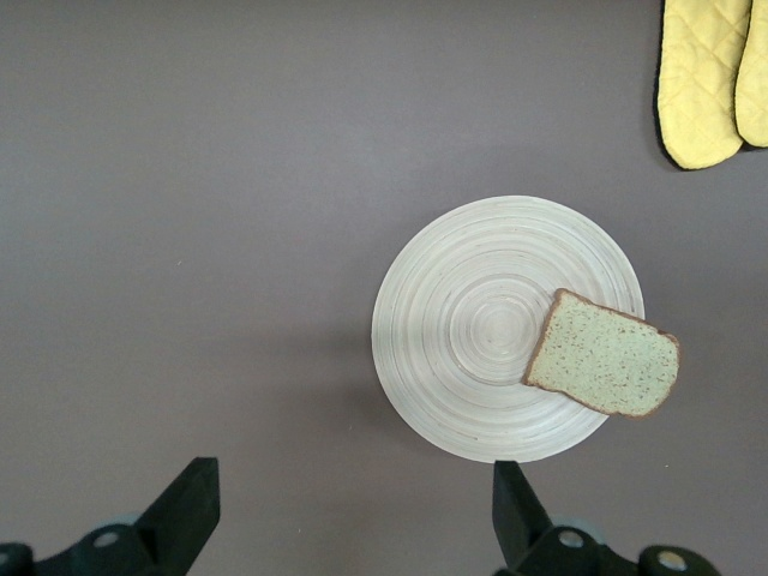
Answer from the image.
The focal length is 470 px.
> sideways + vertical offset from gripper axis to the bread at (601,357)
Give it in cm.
right by 23.9 / down by 3.5
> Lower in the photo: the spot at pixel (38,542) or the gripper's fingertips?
the spot at pixel (38,542)
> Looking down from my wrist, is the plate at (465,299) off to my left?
nope
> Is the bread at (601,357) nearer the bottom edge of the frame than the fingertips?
nope
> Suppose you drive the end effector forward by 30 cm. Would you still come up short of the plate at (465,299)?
yep
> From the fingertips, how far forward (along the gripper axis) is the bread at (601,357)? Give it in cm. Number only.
33.0
